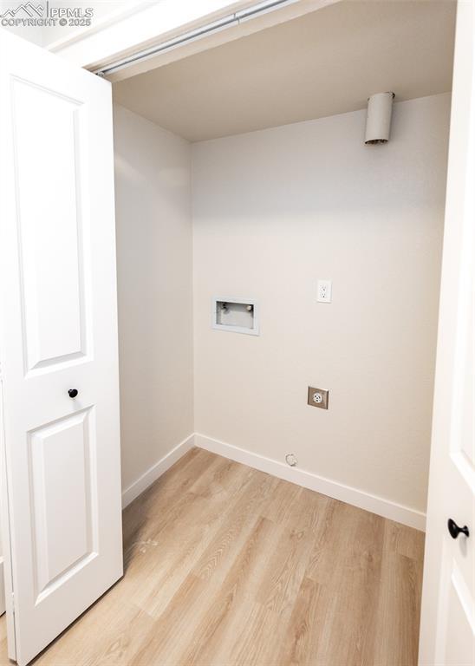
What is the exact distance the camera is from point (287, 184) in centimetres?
211

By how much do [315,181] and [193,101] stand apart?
766mm

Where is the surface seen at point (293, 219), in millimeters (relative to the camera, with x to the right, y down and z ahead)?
(334, -676, 2115)

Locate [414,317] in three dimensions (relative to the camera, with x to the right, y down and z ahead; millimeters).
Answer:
(911, -78, 1819)

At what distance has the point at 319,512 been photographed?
207cm

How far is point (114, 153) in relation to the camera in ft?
5.98

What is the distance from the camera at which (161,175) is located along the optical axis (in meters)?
2.16

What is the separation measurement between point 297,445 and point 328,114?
6.39ft

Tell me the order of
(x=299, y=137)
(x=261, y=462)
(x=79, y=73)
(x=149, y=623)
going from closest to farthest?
(x=79, y=73) < (x=149, y=623) < (x=299, y=137) < (x=261, y=462)

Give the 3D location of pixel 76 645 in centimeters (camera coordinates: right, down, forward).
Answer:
(-60, 116, 131)

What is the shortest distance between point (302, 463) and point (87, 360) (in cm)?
157

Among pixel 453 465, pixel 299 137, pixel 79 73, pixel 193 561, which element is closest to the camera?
pixel 453 465

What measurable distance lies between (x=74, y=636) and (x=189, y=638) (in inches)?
17.1

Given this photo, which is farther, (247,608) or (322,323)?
(322,323)

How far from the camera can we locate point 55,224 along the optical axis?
116cm

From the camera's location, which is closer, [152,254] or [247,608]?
[247,608]

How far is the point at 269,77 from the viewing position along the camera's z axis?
1539 millimetres

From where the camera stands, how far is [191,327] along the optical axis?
260cm

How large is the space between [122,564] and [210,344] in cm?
140

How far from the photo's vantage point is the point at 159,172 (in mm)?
2150

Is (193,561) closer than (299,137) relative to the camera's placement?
Yes

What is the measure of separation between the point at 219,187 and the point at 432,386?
5.74 ft

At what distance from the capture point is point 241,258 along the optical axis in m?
2.33
